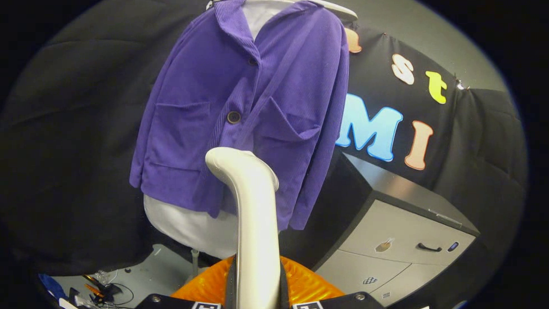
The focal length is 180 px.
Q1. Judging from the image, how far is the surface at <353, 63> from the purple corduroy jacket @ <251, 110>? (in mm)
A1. approximately 839 mm

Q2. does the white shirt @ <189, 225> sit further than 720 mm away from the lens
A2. no

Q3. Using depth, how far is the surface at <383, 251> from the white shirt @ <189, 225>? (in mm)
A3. approximately 423 mm

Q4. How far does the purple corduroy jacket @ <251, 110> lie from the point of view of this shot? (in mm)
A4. approximately 281 mm

